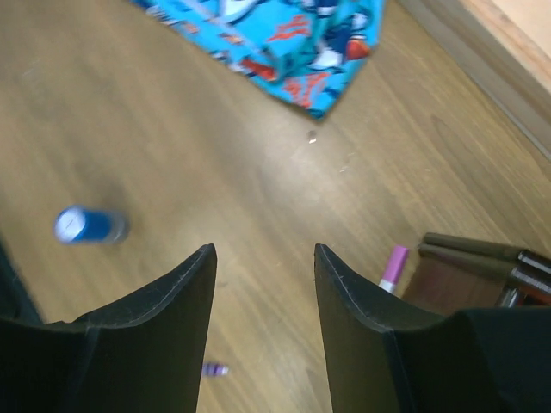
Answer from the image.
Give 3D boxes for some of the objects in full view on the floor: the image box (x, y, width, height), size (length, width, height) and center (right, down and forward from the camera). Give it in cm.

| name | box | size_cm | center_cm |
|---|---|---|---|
| blue cylindrical container | [54, 206, 75, 37] | [2.9, 2.7, 6.1] | [-15.1, 1.7, 28.6] |

